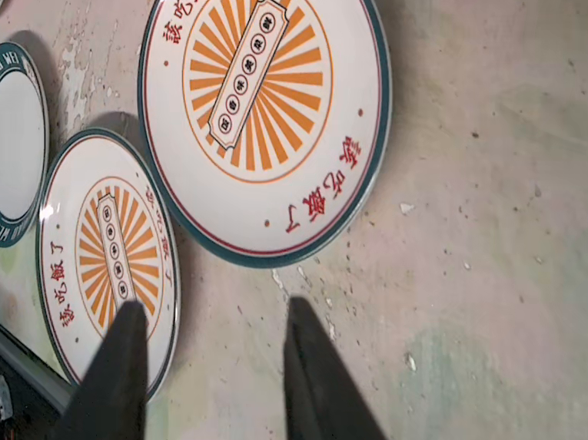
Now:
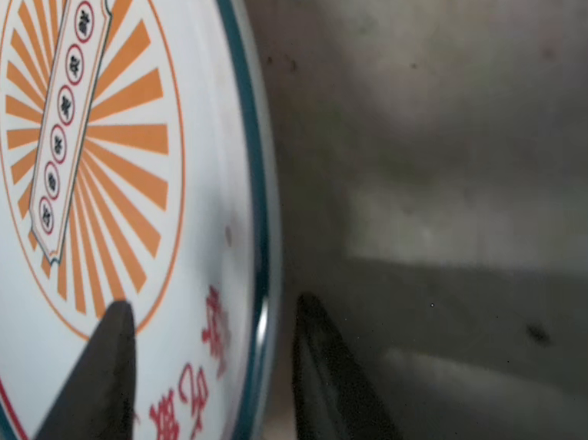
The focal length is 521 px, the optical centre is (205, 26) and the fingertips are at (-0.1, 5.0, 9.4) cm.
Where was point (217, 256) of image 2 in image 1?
[352, 123]
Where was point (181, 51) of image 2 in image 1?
[336, 39]
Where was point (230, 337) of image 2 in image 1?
[360, 151]
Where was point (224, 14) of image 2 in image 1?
[371, 22]
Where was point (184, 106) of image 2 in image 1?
[336, 63]
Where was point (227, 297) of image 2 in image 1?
[358, 137]
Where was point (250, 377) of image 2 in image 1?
[372, 163]
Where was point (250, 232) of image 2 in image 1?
[377, 109]
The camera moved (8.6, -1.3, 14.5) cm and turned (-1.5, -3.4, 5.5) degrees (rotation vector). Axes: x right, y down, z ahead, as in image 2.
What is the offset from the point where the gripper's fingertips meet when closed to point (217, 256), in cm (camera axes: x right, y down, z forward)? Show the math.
In image 1: (352, 123)
Lens distortion: small
Without the rotation = (352, 123) rotated by (1.5, 3.4, -5.5) degrees = (393, 94)
Parallax in x = 393 - 217 = 176 px
Pixels from centre = 393 - 205 = 188 px
Depth = (focal length · move right - pixels from centre · move ahead) / parallax = (521 · 8.6 - 188 · 14.5) / 176 = (4480.6 - 2726) / 176 = 1754.6 / 176 = 10.0 cm
Right of the camera ≈ 0.2 cm
Down from the camera ≈ 4.1 cm
Offset = (right, down, depth) - fingertips = (0.2, 4.1, 10.0) - (-0.1, 5.0, 9.4) = (0.3, -0.9, 0.6) cm
Between the fingers? maybe
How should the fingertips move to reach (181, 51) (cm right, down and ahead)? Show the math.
In image 1: (336, 39)
Lens distortion: small
Without the rotation = (336, 39) rotated by (1.5, 3.4, -5.5) degrees = (369, 11)
Parallax in x = 369 - 181 = 188 px
Pixels from centre = 369 - 205 = 164 px
Depth = (focal length · move right - pixels from centre · move ahead) / parallax = (521 · 8.6 - 164 · 14.5) / 188 = (4480.6 - 2378) / 188 = 2102.6 / 188 = 11.2 cm
Right of the camera = (x - centre x) · depth / focal length = (181 - 205) · 11.2 / 521 = -0.5 cm
Down from the camera = (y - centre y) · depth / focal length = (51 - 26) · 11.2 / 521 = 0.5 cm
Offset = (right, down, depth) - fingertips = (-0.5, 0.5, 11.2) - (-0.1, 5.0, 9.4) = (-0.4, -4.5, 1.8) cm
Between the fingers? no
